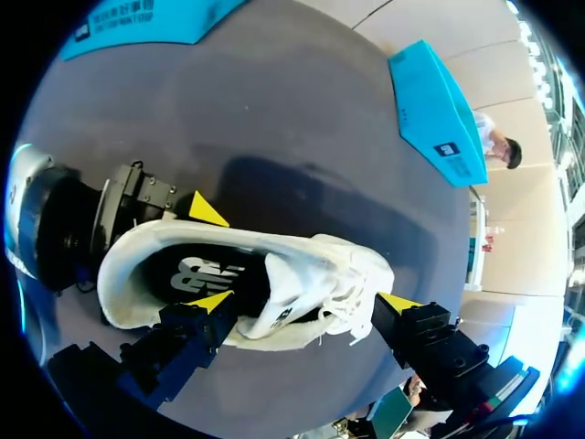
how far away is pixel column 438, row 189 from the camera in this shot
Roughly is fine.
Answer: roughly 42 centimetres
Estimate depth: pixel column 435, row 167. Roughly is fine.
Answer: roughly 42 centimetres
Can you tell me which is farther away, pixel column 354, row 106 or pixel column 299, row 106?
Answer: pixel column 354, row 106
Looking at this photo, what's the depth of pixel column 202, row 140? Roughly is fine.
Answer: roughly 17 centimetres
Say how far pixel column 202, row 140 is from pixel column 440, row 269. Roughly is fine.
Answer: roughly 59 centimetres
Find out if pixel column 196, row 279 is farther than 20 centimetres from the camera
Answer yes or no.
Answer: no
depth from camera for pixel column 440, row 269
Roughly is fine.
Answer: roughly 43 centimetres
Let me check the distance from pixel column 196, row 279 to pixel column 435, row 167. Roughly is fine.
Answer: roughly 57 centimetres
